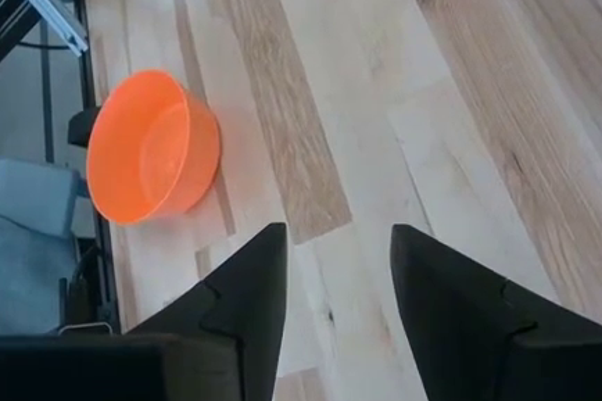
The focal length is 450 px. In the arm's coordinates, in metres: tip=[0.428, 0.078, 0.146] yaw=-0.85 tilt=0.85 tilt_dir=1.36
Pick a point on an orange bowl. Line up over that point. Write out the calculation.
Orange bowl: pixel (153, 146)
Spot straight below the gripper: (480, 270)
Error right in the image ≈ -0.260 m
Error up in the image ≈ 0.113 m
Image right, in the arm's axes = (cos(yaw), sin(yaw)) = (cos(-0.85), sin(-0.85)) = (0.660, -0.751)
Image up, in the arm's axes = (-sin(yaw), cos(yaw)) = (0.751, 0.660)
Move = error right * image right + error up * image up = -0.260 * (0.660, -0.751) + 0.113 * (0.751, 0.660) = (-0.087, 0.270) m
Target = tip + move = (0.428, 0.078) + (-0.087, 0.270) = (0.341, 0.348) m
Distance to move = sqrt((-0.087)^2 + 0.270^2) = 0.284 m
Lined up before moving (within 0.02 m)? 0.284 >= 0.02, so no
